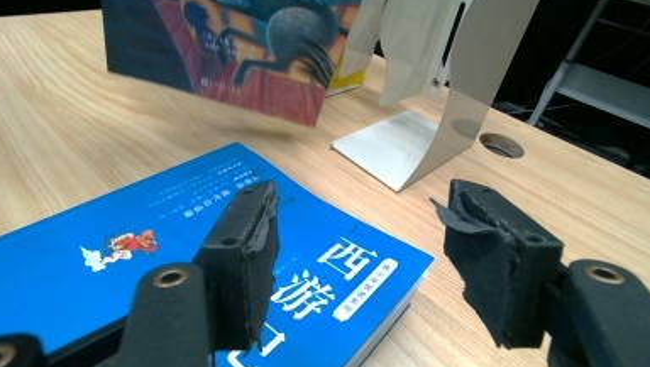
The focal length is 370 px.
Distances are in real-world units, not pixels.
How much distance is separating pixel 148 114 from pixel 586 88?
1928 millimetres

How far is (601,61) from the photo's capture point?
1603 mm

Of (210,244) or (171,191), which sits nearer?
(210,244)

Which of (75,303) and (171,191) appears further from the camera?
(171,191)

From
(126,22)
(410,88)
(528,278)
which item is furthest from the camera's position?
(410,88)

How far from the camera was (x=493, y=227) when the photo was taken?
0.250ft

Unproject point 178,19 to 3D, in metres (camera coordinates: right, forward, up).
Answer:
(-0.109, 0.273, 0.122)

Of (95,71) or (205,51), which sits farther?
(95,71)

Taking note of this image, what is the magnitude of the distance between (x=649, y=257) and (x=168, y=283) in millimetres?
370

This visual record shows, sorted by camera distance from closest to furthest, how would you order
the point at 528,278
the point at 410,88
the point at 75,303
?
the point at 528,278 < the point at 75,303 < the point at 410,88

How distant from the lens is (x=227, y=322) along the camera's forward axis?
74mm

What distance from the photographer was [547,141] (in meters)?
0.427

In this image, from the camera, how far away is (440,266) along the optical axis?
0.254 metres

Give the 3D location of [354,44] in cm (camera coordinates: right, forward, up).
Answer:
(3.4, 42.1, 16.0)

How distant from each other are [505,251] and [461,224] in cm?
1.5

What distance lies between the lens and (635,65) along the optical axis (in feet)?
5.027

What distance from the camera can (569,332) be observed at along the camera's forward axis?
0.202ft

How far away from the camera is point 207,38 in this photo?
281 millimetres

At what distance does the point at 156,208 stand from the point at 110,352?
0.540 ft

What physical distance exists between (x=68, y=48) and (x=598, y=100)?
197.1cm

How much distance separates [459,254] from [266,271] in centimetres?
4.8

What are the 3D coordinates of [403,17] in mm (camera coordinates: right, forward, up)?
(73, 337, 154)

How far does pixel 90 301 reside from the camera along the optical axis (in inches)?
6.58
